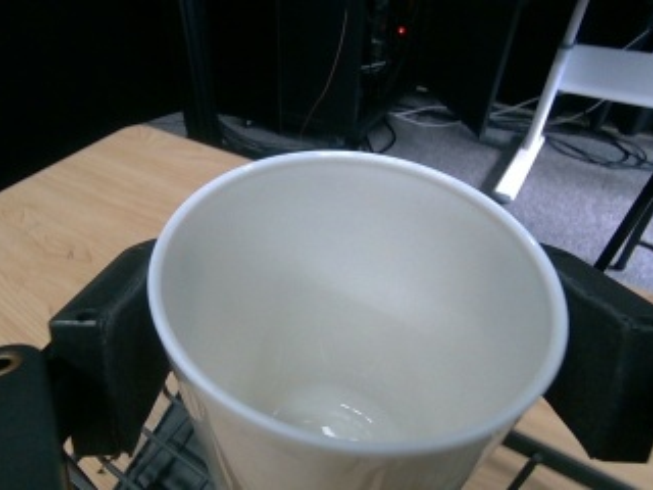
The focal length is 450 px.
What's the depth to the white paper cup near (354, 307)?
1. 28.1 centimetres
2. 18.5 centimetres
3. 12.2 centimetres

3

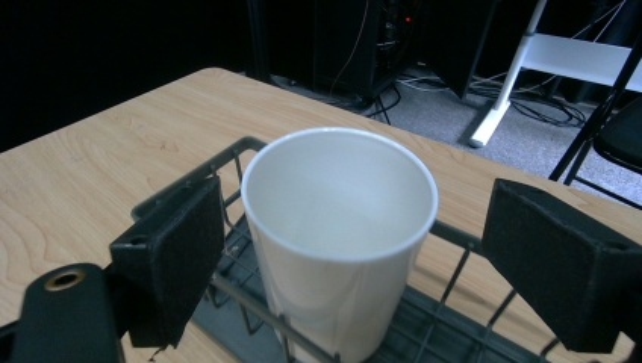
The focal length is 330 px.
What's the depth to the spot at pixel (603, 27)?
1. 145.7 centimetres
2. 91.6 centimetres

1

